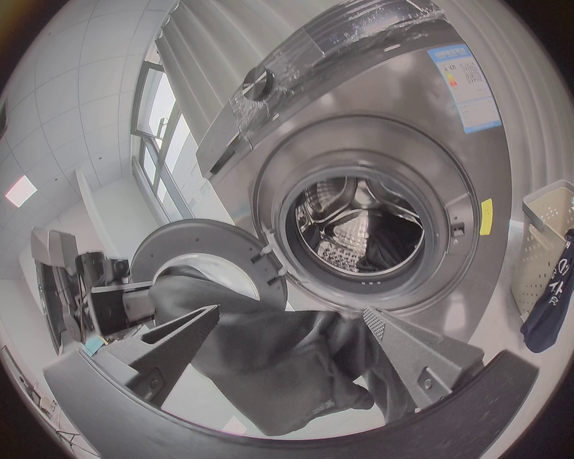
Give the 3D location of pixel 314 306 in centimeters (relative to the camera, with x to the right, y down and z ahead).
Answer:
(8.4, 24.3, 45.1)

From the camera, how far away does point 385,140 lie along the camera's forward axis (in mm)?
165

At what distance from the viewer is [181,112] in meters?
0.942

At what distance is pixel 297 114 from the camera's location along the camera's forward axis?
0.640ft

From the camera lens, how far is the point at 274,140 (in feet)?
0.782

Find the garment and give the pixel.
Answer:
(281, 359)

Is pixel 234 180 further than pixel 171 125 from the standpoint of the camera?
No

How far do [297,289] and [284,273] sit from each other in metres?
0.083

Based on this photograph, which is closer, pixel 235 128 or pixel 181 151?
pixel 235 128

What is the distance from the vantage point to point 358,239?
57.3 centimetres

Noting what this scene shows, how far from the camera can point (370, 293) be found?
1.055ft

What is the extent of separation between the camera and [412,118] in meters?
0.128

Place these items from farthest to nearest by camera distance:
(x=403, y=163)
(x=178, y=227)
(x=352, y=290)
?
1. (x=352, y=290)
2. (x=178, y=227)
3. (x=403, y=163)

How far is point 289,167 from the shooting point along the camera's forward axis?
0.871 feet

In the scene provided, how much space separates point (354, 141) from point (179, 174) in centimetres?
260.1

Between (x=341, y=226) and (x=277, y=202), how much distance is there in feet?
1.228

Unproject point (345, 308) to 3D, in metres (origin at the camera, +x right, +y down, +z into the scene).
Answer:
(0.159, 0.220, 0.388)

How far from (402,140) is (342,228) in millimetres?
471
